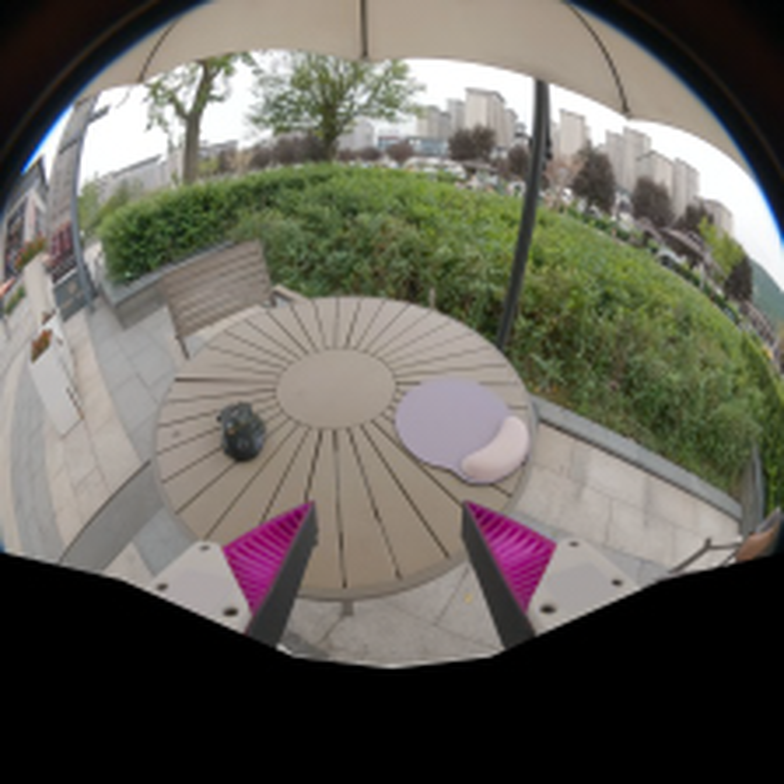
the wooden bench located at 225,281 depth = 1105 millimeters.
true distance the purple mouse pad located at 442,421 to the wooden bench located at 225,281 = 1101 millimeters.
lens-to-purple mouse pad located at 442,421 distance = 560 millimeters.
